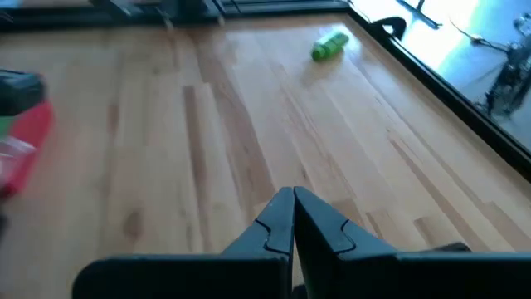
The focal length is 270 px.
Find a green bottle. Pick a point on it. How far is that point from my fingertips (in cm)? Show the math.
Where the fingertips would meet: at (296, 195), depth ≈ 10.9 cm
Green bottle: at (330, 42), depth ≈ 49.9 cm
Forward = object depth − fingertip depth = 49.9 − 10.9 = 39.0 cm
Right of the fingertips ≈ 10.1 cm
Down from the fingertips ≈ -21.6 cm
Distance = √(forward² + right² + down²) = √(39.0² + 10.1² + (-21.6)²) = 45.7 cm
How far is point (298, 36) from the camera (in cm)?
55.7
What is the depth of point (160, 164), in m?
0.321
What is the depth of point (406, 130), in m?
0.391
